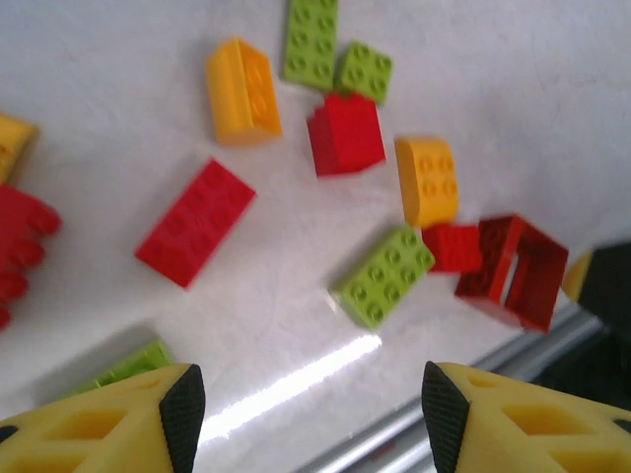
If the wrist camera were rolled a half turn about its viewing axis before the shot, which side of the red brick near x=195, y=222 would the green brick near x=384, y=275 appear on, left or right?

left

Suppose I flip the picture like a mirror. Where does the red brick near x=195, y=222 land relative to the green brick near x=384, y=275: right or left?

right

